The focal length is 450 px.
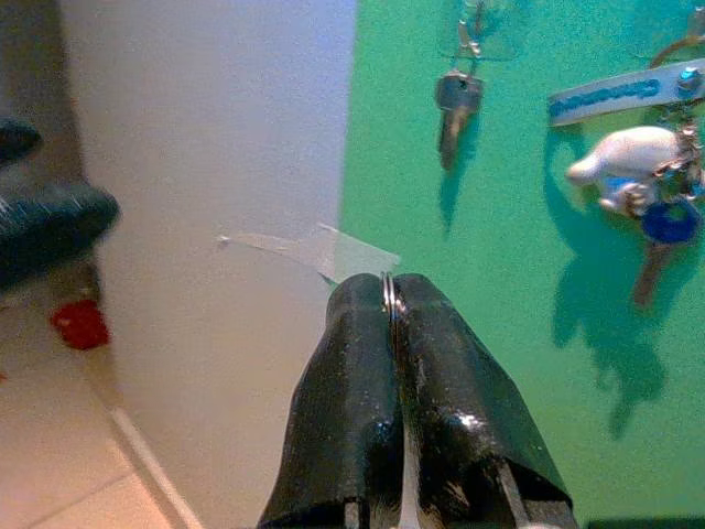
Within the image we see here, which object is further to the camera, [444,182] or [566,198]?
[444,182]

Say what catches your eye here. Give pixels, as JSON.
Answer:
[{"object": "key ring", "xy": [388, 295]}]

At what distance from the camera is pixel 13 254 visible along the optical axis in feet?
0.37

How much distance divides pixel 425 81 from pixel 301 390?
244 mm

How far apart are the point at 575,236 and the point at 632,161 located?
2.05 inches

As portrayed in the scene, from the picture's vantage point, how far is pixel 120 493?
2.922 feet

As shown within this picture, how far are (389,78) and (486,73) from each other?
69mm

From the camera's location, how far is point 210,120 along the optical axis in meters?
0.45

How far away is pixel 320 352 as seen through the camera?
7.1 centimetres

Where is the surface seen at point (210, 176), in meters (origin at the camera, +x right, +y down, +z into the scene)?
(-0.153, -0.092, 0.478)

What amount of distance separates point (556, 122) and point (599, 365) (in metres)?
0.13

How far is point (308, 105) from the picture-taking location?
13.72 inches

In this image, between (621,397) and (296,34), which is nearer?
(621,397)

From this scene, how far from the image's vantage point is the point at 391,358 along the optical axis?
68 mm

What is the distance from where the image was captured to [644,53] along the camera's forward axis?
0.624ft

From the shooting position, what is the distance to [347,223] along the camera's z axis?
13.55 inches

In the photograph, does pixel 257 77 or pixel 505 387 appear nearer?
pixel 505 387

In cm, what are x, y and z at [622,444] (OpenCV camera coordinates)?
(14.7, 9.8, 23.5)
